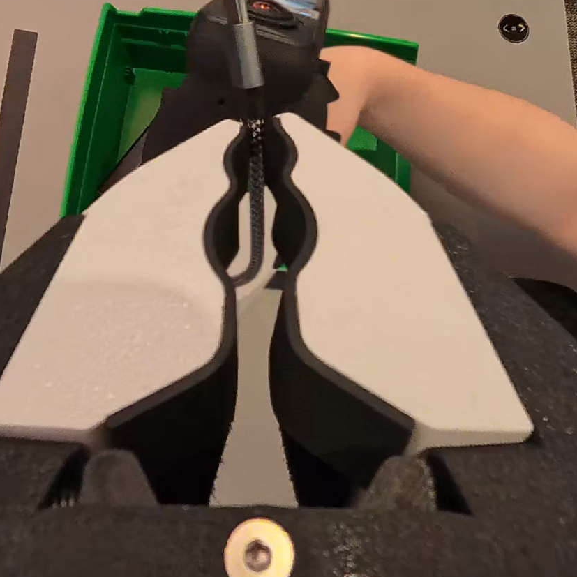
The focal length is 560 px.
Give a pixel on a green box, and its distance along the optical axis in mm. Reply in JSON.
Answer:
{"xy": [103, 109], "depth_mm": 472}

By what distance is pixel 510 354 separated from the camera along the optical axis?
77 millimetres

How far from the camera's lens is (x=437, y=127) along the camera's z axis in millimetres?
392

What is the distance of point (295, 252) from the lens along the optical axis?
0.10m

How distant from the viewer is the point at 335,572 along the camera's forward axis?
0.182ft

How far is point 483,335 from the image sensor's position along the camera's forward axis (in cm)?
7.9

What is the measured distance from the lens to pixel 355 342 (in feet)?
0.25

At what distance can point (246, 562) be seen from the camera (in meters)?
0.06

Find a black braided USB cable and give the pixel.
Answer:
(254, 206)
